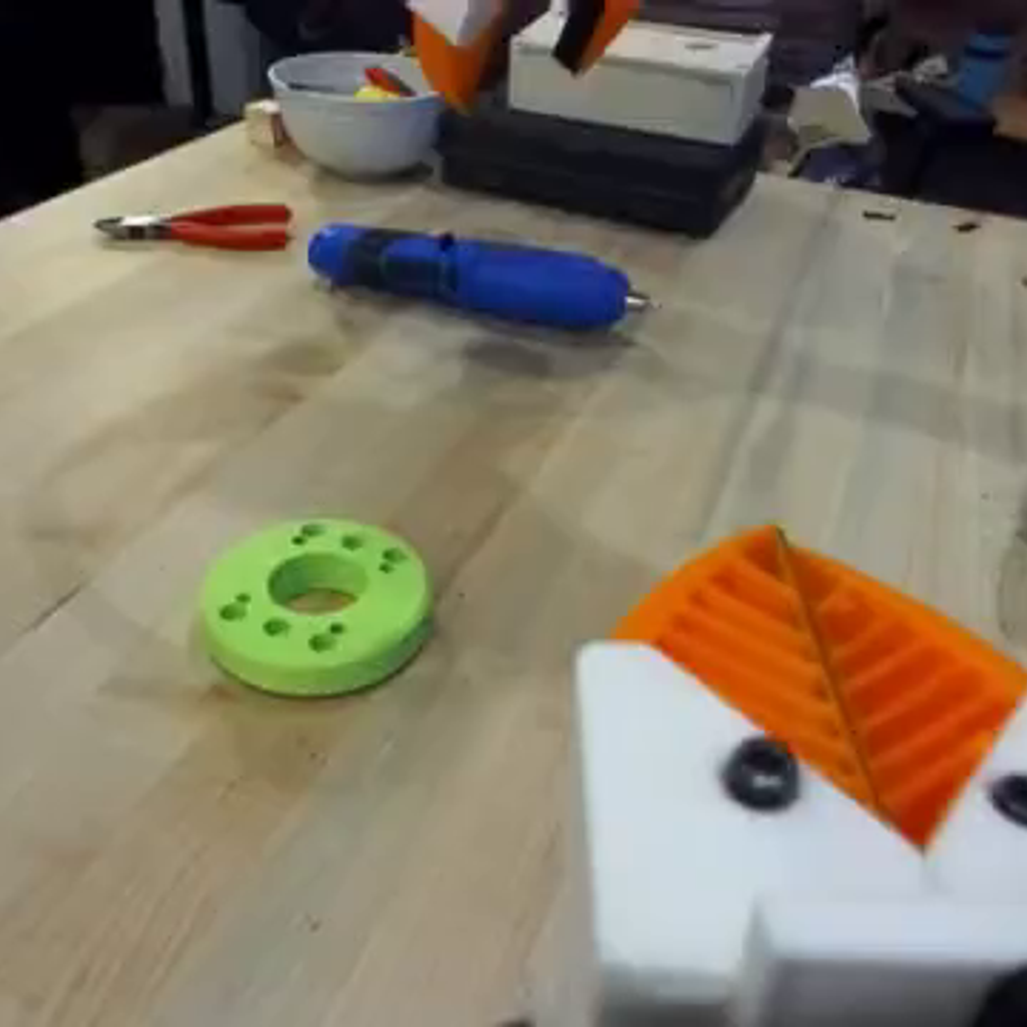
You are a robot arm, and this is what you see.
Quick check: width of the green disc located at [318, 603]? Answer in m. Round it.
roughly 0.09 m
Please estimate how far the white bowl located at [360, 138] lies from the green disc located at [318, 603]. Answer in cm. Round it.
Around 52 cm, point to point.
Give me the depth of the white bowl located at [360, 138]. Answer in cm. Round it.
Somewhere near 81 cm.
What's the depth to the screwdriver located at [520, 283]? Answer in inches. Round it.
Roughly 25 in from the viewpoint.
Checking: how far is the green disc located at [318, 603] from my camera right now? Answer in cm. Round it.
The green disc located at [318, 603] sits about 42 cm away.
